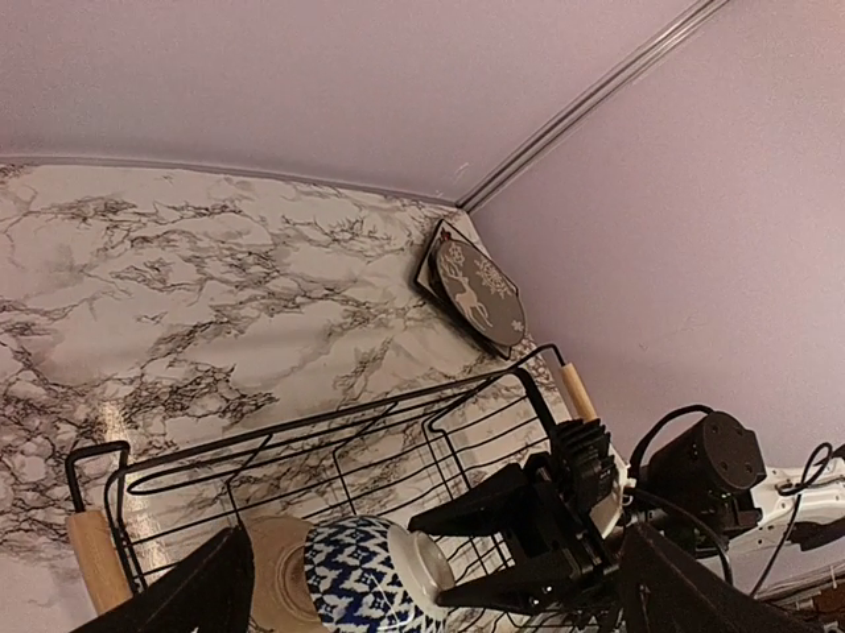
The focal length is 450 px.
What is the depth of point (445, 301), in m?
0.697
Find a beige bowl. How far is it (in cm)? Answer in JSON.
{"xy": [283, 607], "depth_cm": 26.1}
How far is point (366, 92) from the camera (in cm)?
55.7
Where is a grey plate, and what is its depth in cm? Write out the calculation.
Position in the image: (477, 286)
Opposite edges: (440, 247), (522, 338)
Size in the image = √((522 − 440)² + (338 − 247)²) = 122 px
Real size ≈ 21.2 cm
Depth = focal length × real size / size in the image = 450 × 21.2 / 122 = 78.2 cm
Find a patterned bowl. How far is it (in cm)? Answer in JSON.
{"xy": [376, 576], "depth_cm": 21.5}
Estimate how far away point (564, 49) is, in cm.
61.4
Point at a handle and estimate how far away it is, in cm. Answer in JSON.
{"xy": [103, 576], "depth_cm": 12.6}
